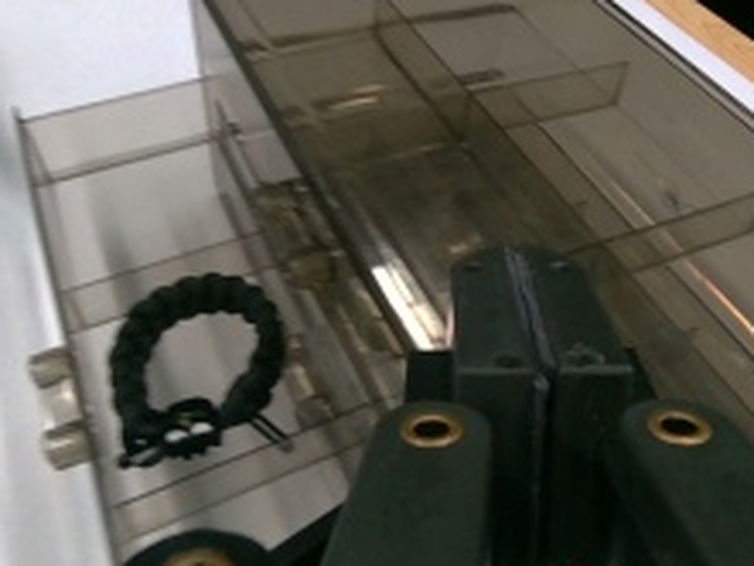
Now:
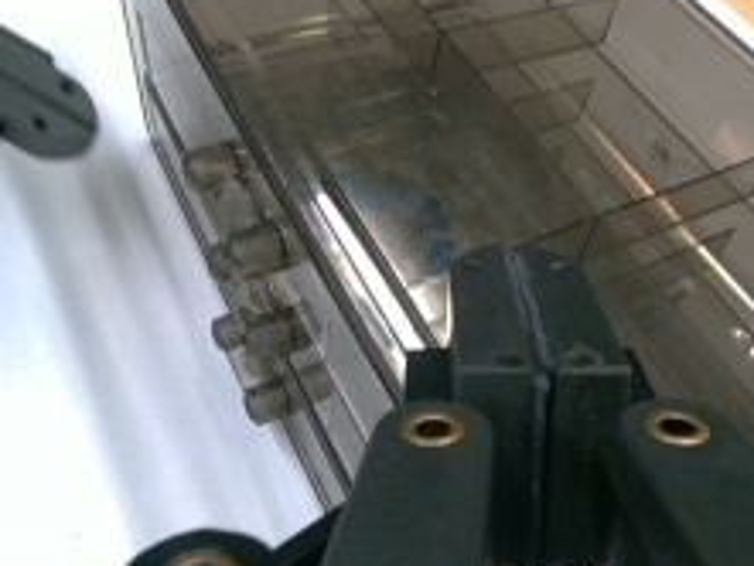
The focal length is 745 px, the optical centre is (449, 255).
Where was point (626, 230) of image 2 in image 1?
[628, 256]
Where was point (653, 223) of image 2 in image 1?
[655, 252]
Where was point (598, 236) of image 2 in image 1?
[603, 261]
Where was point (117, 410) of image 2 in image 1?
hidden
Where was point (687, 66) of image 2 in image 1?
[689, 122]
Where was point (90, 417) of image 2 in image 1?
hidden
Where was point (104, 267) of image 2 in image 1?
hidden
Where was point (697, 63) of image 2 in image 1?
[698, 118]
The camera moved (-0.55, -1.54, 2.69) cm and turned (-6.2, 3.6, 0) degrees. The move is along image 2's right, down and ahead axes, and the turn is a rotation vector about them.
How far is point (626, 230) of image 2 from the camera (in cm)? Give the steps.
Match in image 1: (628, 256)
Lens distortion: small
Corrected for the turn = (628, 256) rotated by (6.2, -3.6, 0) degrees = (580, 176)
Shift in y = 176 - 230 = -54 px
Pixels from centre = 176 - 255 = -79 px
Depth = (focal length * move down - pixels from centre * move ahead) / shift = (745 * (-1.54) - (-79) * 2.69) / (-54) = (-1147.3 - (-212.51)) / (-54) = -934.79 / (-54) = 17.3 cm
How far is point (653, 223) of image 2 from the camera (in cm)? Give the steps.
Match in image 1: (655, 252)
Lens distortion: small
Corrected for the turn = (655, 252) rotated by (6.2, -3.6, 0) degrees = (606, 172)
Shift in y = 172 - 223 = -51 px
Pixels from centre = 172 - 255 = -83 px
Depth = (focal length * move down - pixels from centre * move ahead) / shift = (745 * (-1.54) - (-83) * 2.69) / (-51) = (-1147.3 - (-223.27)) / (-51) = -924.03 / (-51) = 18.1 cm
